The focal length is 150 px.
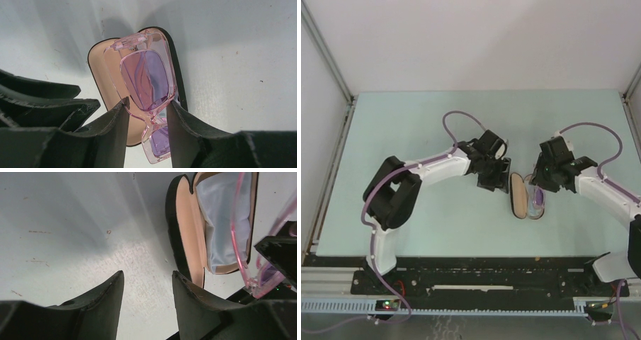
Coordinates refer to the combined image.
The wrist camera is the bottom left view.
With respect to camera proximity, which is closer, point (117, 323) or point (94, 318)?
point (94, 318)

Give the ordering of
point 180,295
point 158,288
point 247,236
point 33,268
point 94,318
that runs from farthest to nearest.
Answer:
point 158,288 → point 247,236 → point 33,268 → point 180,295 → point 94,318

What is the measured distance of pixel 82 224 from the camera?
137mm

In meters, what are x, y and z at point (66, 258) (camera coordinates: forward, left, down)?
(0.145, 0.081, 0.002)

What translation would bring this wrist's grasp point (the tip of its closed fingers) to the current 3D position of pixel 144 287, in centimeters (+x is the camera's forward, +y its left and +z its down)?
(5.6, 0.5, 2.5)

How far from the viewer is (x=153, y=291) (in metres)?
0.21

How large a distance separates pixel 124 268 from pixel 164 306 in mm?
107

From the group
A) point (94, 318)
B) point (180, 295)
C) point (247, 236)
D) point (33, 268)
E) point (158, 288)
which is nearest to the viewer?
point (94, 318)

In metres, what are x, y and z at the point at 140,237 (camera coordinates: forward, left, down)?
(0.167, 0.010, -0.021)

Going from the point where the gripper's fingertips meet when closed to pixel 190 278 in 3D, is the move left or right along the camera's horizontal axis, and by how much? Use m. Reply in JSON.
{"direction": "right", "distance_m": 0.042}

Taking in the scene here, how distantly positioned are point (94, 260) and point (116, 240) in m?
0.03

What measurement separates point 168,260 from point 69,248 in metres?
0.12

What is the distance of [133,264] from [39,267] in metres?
0.09

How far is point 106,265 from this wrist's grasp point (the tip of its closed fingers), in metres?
0.05

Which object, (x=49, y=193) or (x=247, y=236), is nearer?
(x=49, y=193)

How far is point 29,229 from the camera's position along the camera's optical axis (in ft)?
0.40

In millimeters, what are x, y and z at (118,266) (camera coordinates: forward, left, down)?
(173, 35, 12)

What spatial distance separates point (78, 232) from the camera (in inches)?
5.47

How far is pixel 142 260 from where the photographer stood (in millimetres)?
183

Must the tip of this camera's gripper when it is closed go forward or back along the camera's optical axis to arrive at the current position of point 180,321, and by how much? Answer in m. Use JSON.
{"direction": "back", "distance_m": 0.040}

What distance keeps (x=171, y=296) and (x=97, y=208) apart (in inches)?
6.71

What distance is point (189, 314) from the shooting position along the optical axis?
3.31 inches

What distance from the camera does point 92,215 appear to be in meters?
0.14

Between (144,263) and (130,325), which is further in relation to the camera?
(130,325)

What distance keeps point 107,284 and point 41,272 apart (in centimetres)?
8.3

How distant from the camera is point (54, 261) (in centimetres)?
14.2

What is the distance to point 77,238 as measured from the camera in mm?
141
